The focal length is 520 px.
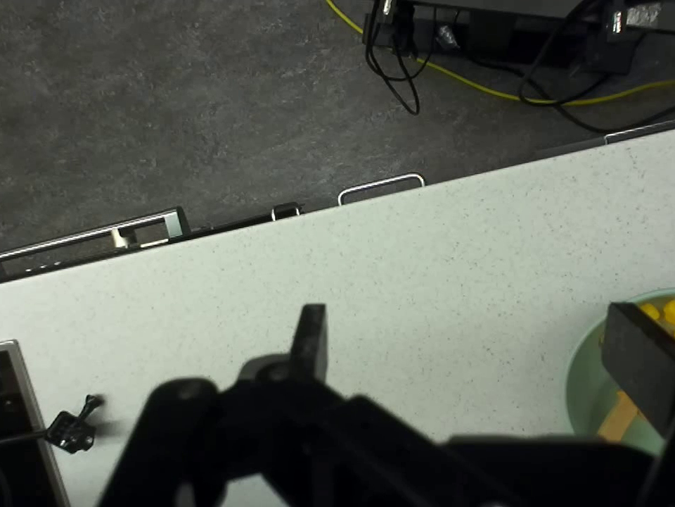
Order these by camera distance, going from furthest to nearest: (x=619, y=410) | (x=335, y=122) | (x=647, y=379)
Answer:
(x=335, y=122) > (x=619, y=410) > (x=647, y=379)

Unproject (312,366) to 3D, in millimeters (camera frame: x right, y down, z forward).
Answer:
(-6, 27, 124)

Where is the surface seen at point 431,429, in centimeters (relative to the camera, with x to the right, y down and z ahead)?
(9.7, 18.2, 52.8)

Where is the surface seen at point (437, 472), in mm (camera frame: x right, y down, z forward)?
(15, 33, 77)

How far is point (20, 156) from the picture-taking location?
1774 mm

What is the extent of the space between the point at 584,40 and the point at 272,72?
0.820 m

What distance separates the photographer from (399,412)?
534 mm

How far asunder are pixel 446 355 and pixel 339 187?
1.025 metres

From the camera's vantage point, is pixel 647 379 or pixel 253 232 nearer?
pixel 647 379

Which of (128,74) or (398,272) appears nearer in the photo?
(398,272)

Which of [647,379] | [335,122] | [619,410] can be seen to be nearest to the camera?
[647,379]

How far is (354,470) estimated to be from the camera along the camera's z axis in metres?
0.085

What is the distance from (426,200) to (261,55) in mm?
1161

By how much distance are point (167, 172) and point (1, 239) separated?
0.705m

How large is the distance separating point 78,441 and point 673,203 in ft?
2.129

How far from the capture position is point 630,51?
1.133 meters

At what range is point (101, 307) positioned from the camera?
61.2cm

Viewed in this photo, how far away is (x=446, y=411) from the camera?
0.519 m

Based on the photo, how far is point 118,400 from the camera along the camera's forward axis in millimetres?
629

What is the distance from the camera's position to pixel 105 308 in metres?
0.611

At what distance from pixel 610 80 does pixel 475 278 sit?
1.013 m

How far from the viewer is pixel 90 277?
60.9 centimetres

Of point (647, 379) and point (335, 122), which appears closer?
point (647, 379)
